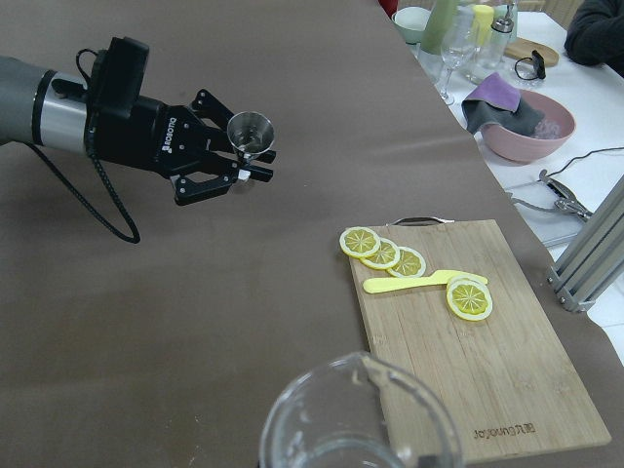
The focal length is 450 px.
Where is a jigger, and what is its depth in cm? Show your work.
Position in the image: (250, 129)
Opposite edges: (240, 113), (261, 153)
Size in pixels = √((261 - 240)² + (153 - 113)²) = 45 px
Physical size ≈ 5.0 cm
Depth = focal length × physical size / size in pixels = 450 × 5.0 / 45 = 50.0 cm
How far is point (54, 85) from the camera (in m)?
0.449
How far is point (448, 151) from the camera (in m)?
0.829
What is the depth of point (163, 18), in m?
1.109
